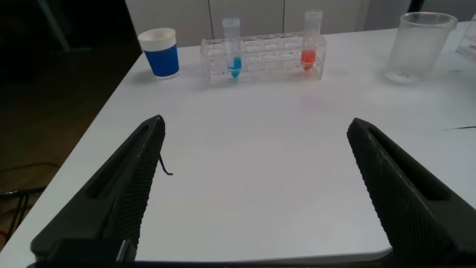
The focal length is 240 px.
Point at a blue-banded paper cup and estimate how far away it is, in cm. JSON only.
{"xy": [158, 41], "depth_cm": 47.6}
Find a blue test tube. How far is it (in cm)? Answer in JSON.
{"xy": [232, 21], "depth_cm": 43.6}
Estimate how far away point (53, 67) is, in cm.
275.7
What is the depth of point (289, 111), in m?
0.410
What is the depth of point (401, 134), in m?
0.347
